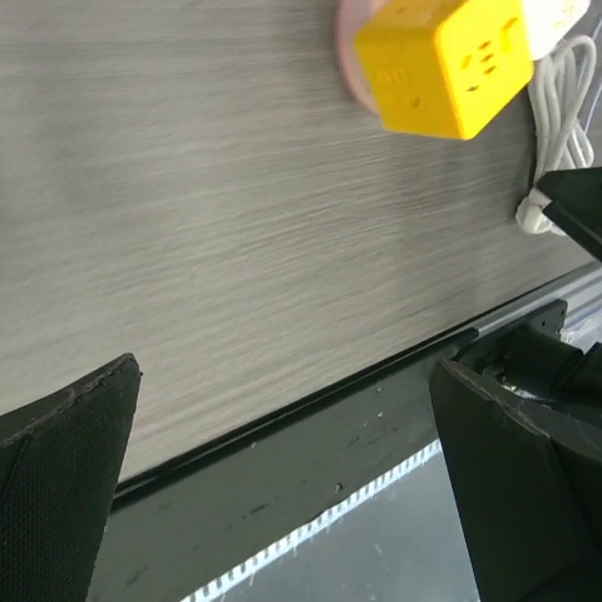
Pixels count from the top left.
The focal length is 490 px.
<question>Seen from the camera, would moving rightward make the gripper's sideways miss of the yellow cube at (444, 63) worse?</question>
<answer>no</answer>
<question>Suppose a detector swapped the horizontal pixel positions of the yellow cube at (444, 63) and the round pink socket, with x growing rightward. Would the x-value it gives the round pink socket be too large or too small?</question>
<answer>too large</answer>
